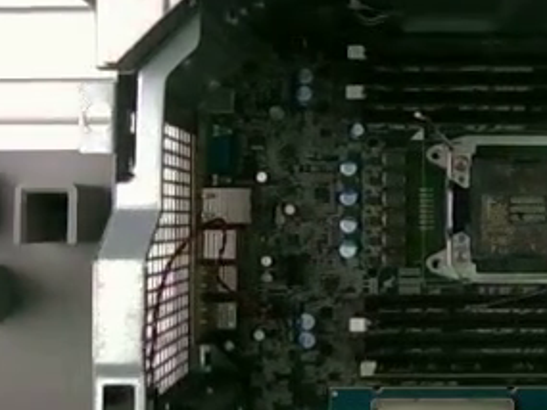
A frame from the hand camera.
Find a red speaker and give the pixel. This image doesn't seem to have a red speaker in it.
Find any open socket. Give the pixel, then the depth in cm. [524, 207], 37.6 cm
